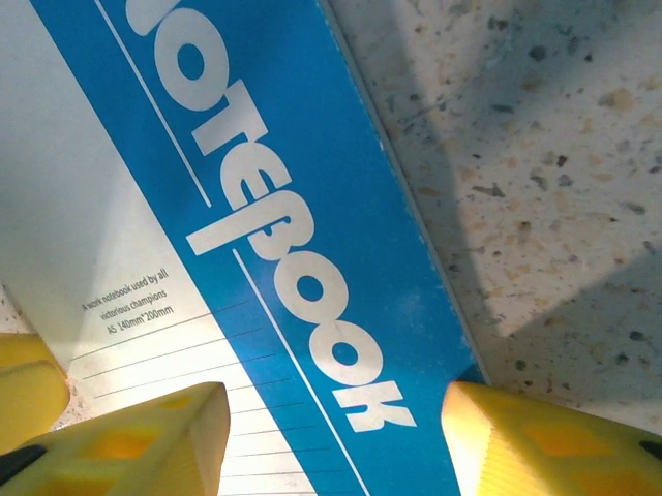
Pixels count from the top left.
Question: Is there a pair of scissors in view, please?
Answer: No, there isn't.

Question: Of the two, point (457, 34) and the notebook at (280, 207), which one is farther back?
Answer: The notebook at (280, 207).

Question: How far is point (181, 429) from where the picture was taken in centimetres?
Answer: Around 6.9 centimetres.

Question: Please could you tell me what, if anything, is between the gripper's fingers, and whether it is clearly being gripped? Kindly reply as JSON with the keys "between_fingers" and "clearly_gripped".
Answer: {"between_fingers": "notebook", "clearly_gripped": false}

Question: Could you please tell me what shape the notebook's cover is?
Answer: Rectangular

